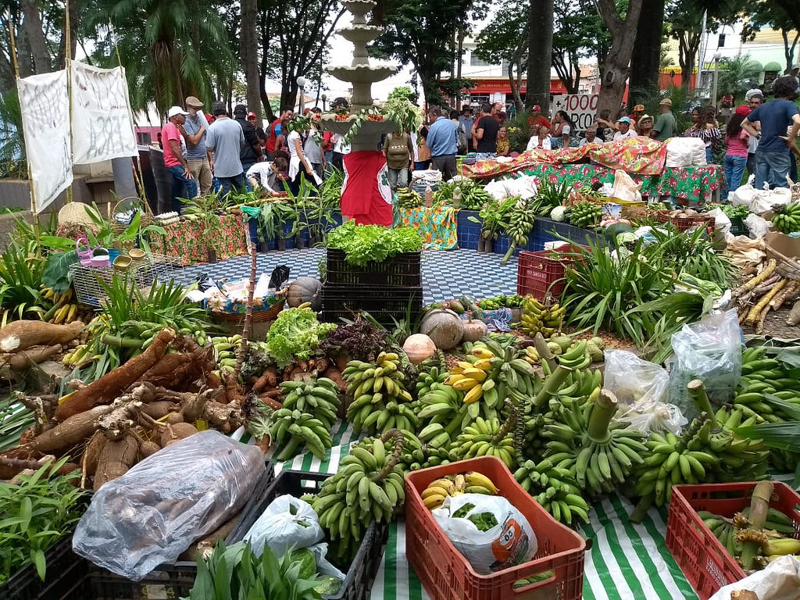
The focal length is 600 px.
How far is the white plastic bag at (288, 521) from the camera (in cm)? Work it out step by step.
Opposite edges: (244, 537), (324, 536)
Physical size: about 34.1 cm
Size in pixels = sqrt((324 - 244)^2 + (537 - 536)^2) = 80 px
Distance = focal length * physical size / size in pixels = 600 * 34.1 / 80 = 255.8 cm
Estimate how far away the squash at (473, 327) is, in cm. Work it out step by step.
Opposite edges: (471, 311), (471, 342)
Physical size: about 24.5 cm
Size in pixels = 342 - 311 = 31 px
Distance = focal length * physical size / size in pixels = 600 * 24.5 / 31 = 474.2 cm
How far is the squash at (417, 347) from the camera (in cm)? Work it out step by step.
Opposite edges: (406, 355), (431, 339)
Physical size: about 22.1 cm
Size in pixels = sqrt((431 - 406)^2 + (355 - 339)^2) = 30 px
Distance = focal length * physical size / size in pixels = 600 * 22.1 / 30 = 442.0 cm
